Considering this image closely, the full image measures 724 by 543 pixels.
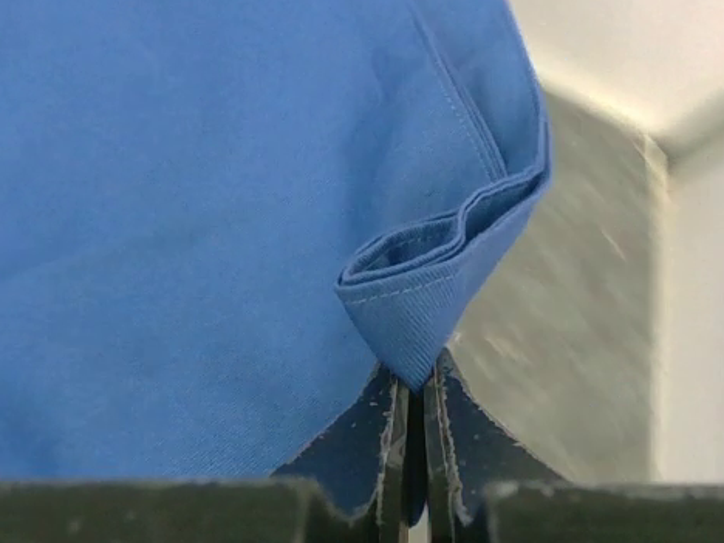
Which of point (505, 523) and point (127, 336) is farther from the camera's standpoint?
point (127, 336)

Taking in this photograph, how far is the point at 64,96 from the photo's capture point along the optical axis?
0.953 ft

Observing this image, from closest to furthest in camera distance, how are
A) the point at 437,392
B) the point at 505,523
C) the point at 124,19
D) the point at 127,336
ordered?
the point at 505,523 → the point at 437,392 → the point at 127,336 → the point at 124,19

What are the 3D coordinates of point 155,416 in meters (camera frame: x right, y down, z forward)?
(-0.080, 0.057, 0.269)

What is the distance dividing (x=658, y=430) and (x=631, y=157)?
226mm

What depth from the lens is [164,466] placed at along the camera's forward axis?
0.860 ft

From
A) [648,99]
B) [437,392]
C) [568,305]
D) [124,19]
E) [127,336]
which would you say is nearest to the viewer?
[437,392]

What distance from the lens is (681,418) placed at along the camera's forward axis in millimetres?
478

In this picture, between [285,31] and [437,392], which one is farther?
[285,31]

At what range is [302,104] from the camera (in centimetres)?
29.3

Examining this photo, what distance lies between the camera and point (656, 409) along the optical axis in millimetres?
471

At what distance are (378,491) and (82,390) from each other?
0.224m

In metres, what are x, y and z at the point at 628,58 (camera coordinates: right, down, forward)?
(0.208, -0.167, 0.506)

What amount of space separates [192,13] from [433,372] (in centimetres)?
23.9

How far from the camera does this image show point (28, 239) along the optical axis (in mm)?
277

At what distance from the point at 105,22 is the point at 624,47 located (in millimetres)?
374

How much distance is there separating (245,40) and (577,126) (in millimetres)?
324

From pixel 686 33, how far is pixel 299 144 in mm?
341

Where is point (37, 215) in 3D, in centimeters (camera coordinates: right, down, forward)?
(-12.8, -2.2, 28.0)

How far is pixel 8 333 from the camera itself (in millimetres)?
266

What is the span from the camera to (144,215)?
0.942ft

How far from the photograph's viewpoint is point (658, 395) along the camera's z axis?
47.7cm

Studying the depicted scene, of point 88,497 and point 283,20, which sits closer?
point 88,497
